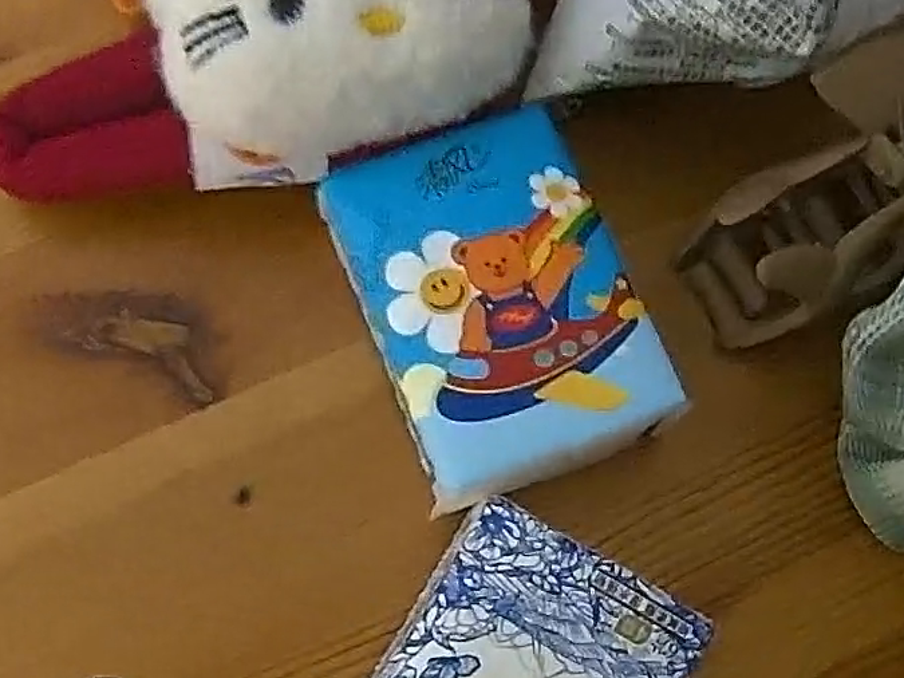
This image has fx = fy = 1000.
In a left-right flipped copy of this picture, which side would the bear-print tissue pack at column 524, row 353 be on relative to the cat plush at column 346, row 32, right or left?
Left

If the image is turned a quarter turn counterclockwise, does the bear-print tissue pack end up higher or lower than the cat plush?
Higher

